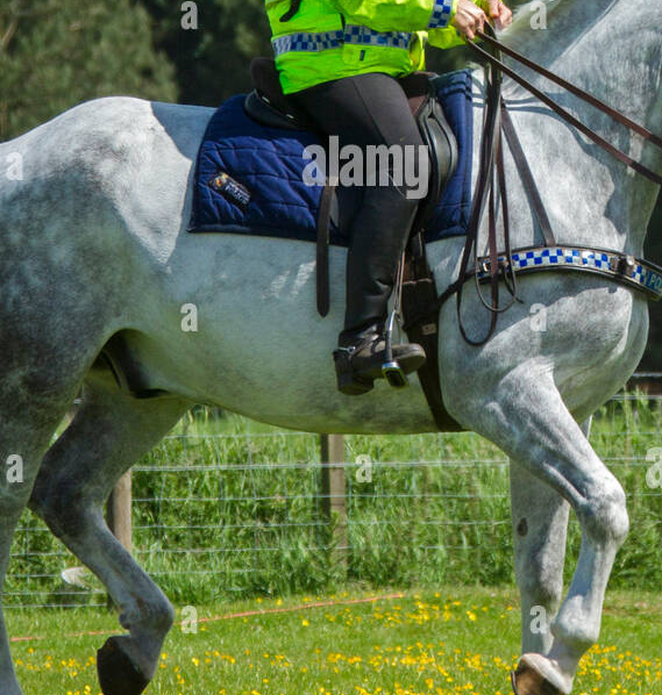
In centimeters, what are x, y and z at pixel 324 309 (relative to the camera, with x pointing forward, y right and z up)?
(767, -3, 15)

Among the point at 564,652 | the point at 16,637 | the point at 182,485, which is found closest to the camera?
the point at 564,652

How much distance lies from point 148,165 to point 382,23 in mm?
1214

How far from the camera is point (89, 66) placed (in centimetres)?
4786

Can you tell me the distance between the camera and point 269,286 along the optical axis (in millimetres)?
7740

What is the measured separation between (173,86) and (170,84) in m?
1.09

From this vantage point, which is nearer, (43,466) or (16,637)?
(43,466)

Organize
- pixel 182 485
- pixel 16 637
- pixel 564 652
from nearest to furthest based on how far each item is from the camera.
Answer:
pixel 564 652 < pixel 16 637 < pixel 182 485

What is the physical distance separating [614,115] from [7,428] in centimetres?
285

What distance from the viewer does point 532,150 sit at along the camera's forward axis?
7.78m

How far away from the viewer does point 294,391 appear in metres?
7.86

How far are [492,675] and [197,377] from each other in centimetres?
413

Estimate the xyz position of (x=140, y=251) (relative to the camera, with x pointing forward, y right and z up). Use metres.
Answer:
(7.97, -0.78, 0.39)

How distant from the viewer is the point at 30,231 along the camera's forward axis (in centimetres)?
814

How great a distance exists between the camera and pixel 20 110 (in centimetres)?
4703

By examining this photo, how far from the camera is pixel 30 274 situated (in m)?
8.13

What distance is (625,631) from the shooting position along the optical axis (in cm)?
1476

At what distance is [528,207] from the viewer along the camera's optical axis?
7655mm

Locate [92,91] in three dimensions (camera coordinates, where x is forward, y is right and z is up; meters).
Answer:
(47.99, -5.89, 6.33)

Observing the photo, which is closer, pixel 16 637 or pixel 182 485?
pixel 16 637

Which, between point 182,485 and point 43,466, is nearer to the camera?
point 43,466

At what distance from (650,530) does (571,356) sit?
10.8m

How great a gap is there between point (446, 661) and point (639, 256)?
5.20m
